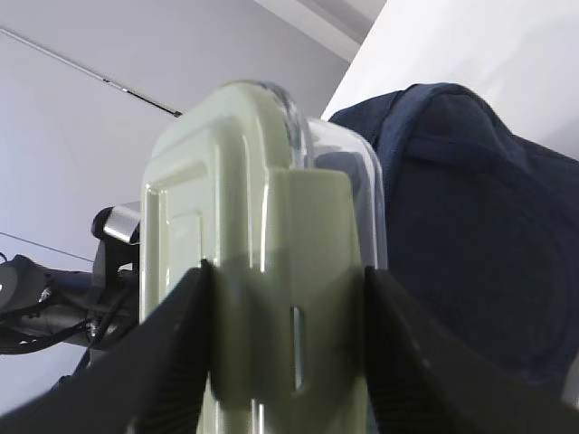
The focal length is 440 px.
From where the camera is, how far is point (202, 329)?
0.10 m

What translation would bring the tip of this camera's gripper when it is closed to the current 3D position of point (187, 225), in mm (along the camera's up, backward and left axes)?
(18, -17, 31)

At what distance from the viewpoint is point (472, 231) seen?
23.3 centimetres

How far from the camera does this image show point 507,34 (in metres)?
0.49

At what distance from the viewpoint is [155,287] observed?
16.8 cm

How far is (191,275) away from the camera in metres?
0.11

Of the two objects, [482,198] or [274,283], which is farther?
[482,198]

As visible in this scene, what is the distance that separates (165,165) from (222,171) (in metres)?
0.06

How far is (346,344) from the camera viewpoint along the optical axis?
101mm

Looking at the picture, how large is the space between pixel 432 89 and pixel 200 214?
15.5 cm

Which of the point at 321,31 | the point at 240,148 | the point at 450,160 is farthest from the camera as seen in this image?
the point at 321,31

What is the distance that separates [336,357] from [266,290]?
0.02m

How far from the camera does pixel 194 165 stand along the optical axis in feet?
0.42

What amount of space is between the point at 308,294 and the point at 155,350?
0.111 ft

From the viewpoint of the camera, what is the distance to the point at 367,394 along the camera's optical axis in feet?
0.35

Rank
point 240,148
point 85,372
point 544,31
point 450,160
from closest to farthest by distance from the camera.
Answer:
point 85,372
point 240,148
point 450,160
point 544,31

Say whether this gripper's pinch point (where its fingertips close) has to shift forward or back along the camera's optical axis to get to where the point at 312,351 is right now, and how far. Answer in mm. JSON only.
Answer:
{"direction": "back", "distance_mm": 26}

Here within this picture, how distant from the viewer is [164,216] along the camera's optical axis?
0.16m

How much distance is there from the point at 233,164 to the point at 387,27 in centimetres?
70.4

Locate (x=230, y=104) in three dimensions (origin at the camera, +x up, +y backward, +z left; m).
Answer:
(0.026, -0.119, 0.016)

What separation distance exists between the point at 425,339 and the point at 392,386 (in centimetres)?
1.5

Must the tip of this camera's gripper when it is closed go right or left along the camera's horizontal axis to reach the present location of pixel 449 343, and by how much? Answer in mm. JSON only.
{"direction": "right", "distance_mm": 30}

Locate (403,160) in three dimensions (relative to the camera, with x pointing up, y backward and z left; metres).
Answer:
(0.020, -0.228, -0.057)

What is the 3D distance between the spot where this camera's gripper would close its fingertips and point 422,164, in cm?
13.4

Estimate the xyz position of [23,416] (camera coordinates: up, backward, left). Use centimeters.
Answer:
(-2.8, -5.8, 3.5)

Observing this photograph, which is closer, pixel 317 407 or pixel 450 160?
pixel 317 407

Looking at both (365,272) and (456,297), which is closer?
(365,272)
